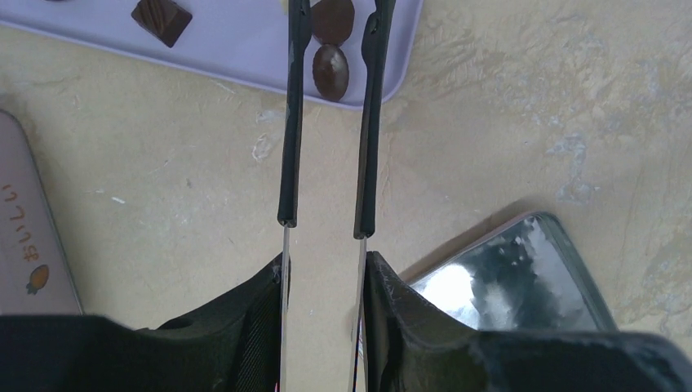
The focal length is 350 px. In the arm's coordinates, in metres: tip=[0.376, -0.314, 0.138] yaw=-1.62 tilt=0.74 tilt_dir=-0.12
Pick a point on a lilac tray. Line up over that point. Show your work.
Lilac tray: pixel (232, 45)
Going straight down, the gripper lands at: (330, 216)
Error right in the image ≈ -0.069 m
Error up in the image ≈ 0.123 m
Image right, in the arm's axes = (cos(yaw), sin(yaw)) = (cos(-1.62), sin(-1.62)) = (-0.049, -0.999)
Image up, in the arm's axes = (-sin(yaw), cos(yaw)) = (0.999, -0.049)
Move = error right · image right + error up · image up = -0.069 · (-0.049, -0.999) + 0.123 · (0.999, -0.049) = (0.126, 0.063) m
New position = tip + move = (0.376, -0.314) + (0.126, 0.063) = (0.502, -0.251) m
Distance to move = √(0.126² + 0.063²) = 0.141 m
Lined up before moving (within 0.02 m)? 0.141 ≥ 0.02, so no
